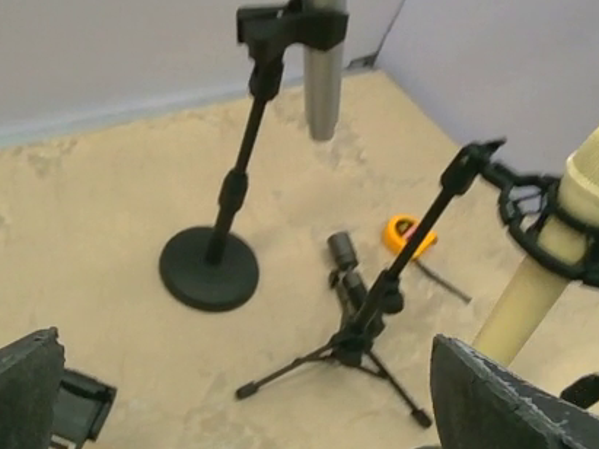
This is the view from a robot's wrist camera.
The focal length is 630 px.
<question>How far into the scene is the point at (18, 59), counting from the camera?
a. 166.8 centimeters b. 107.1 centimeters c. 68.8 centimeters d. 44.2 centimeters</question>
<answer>c.</answer>
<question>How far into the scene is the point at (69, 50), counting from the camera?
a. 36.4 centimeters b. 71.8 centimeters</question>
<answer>b.</answer>
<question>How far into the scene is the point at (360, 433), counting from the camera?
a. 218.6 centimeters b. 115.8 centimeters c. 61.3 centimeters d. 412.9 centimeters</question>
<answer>c.</answer>
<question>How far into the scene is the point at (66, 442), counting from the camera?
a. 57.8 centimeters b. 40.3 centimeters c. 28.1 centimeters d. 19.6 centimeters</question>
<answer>b.</answer>
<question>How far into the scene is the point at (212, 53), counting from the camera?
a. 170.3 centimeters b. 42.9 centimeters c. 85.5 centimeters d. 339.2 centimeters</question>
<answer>c.</answer>
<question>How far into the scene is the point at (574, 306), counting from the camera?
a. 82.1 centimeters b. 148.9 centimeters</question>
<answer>a.</answer>
